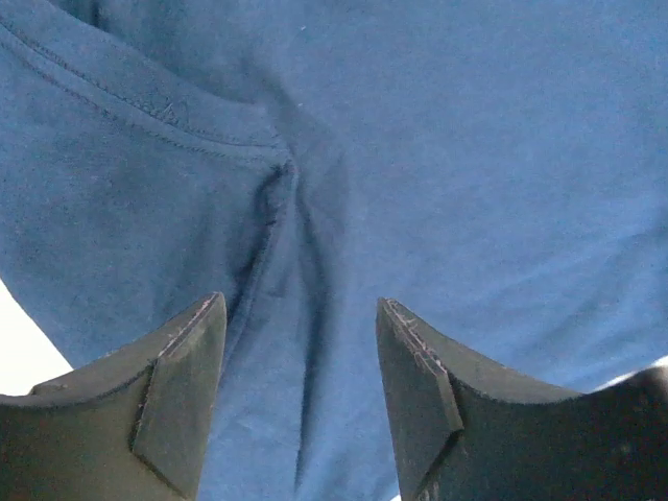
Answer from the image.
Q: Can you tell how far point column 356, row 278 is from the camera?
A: 0.23m
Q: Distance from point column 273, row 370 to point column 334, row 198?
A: 0.09m
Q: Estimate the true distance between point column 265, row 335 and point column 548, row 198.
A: 0.17m
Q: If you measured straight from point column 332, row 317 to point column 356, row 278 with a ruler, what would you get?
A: 0.02m
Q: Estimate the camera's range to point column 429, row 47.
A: 0.22m
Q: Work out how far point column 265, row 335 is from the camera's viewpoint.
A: 0.22m
